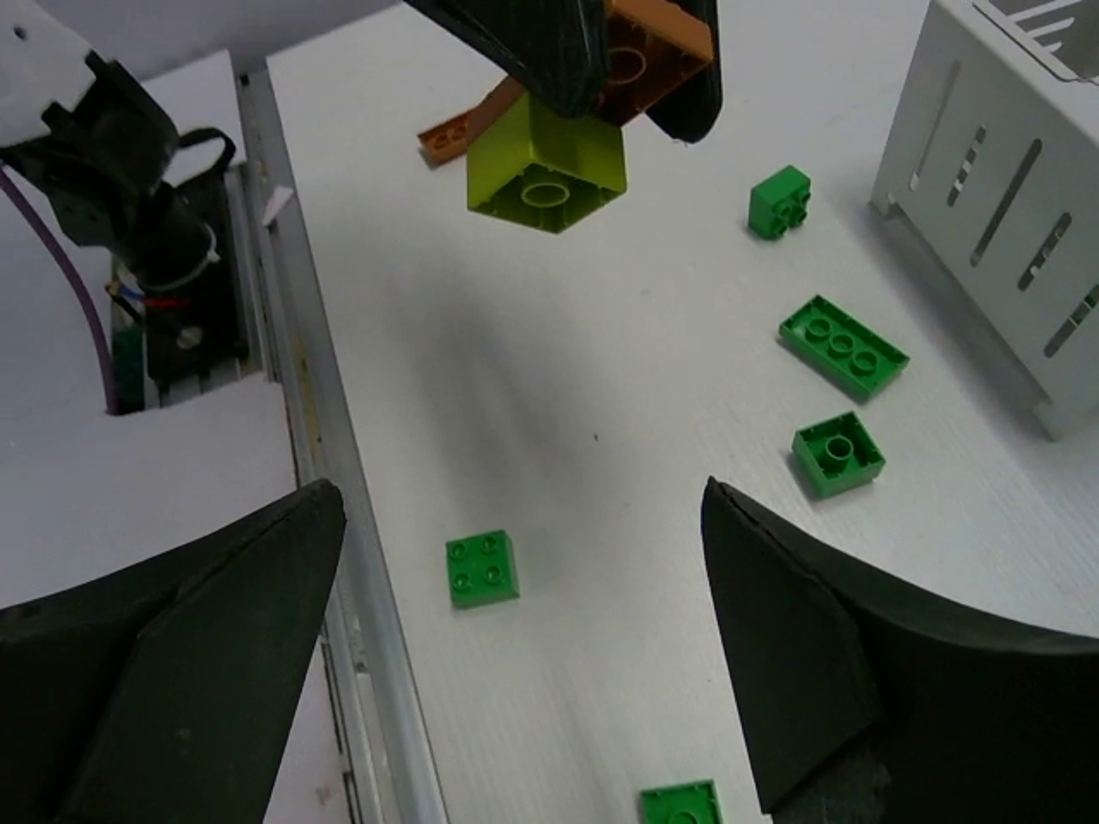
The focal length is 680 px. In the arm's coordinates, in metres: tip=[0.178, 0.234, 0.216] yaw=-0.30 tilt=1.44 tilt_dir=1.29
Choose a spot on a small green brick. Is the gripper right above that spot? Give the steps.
Small green brick: at (478, 558)
Where the gripper would land: (608, 678)
Gap right in the picture: about -0.063 m
Gap up in the picture: about 0.056 m
Picture right, in the arm's axes = (cos(yaw), sin(yaw)) = (cos(-0.30), sin(-0.30)) = (0.955, -0.296)
Picture up, in the arm's axes = (-sin(yaw), cos(yaw)) = (0.296, 0.955)
Move = gap right * picture right + gap up * picture up = -0.063 * (0.955, -0.296) + 0.056 * (0.296, 0.955) = (-0.044, 0.072) m
Target = tip + move = (0.178, 0.234) + (-0.044, 0.072) = (0.134, 0.306) m
Distance to move = sqrt((-0.044)^2 + 0.072^2) = 0.084 m
Lined up (within 0.02 m)? 0.084 >= 0.02, so no
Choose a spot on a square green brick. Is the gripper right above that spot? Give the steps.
Square green brick: at (543, 170)
Where the gripper would land: (608, 678)
Gap right in the picture: about 0.007 m, after correcting for the viewing angle (in raw pixels, the point is left of the landing spot)
Gap up in the picture: about 0.083 m
Picture right, in the arm's axes = (cos(yaw), sin(yaw)) = (cos(-0.30), sin(-0.30)) = (0.955, -0.296)
Picture up, in the arm's axes = (-sin(yaw), cos(yaw)) = (0.296, 0.955)
Move = gap right * picture right + gap up * picture up = 0.007 * (0.955, -0.296) + 0.083 * (0.296, 0.955) = (0.031, 0.077) m
Target = tip + move = (0.178, 0.234) + (0.031, 0.077) = (0.209, 0.311) m
Distance to move = sqrt(0.031^2 + 0.077^2) = 0.083 m
Lined up (within 0.02 m)? 0.083 >= 0.02, so no
